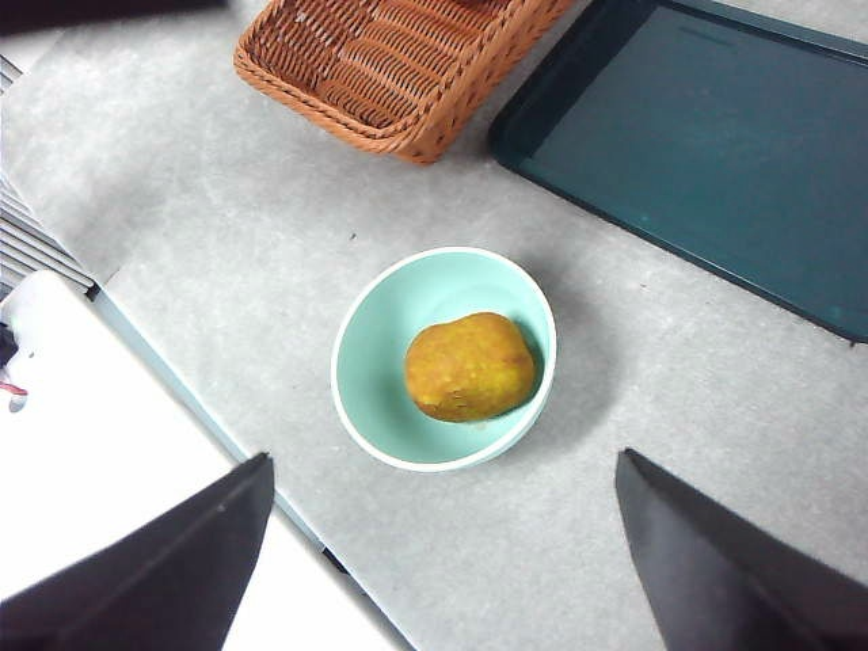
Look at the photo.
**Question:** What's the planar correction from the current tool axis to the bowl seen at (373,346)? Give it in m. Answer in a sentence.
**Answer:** The alignment correction needed for the bowl seen at (373,346) in the tool frame is 0.041 meters to the left and 0.066 meters down.

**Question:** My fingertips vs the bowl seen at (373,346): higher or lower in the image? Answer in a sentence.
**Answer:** In the image, the fingertips appear lower than the bowl seen at (373,346).

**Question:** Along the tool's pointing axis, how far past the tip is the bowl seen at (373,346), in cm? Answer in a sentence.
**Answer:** The axial distance from the jaws to the bowl seen at (373,346) is 21.7 centimeters.

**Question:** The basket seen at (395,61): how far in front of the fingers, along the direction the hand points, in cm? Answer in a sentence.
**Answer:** The approach depth from the fingertips to the basket seen at (395,61) is about 39.8 centimeters.

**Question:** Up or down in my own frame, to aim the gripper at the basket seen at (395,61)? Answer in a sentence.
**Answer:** For pointing at the basket seen at (395,61), the required vertical shift in the gripper's frame is up.

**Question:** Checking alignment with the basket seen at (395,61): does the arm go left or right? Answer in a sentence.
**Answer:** To bring the tool in line with the basket seen at (395,61), nudge it left.

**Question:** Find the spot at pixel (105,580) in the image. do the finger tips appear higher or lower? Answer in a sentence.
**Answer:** The finger tips are higher in the image.

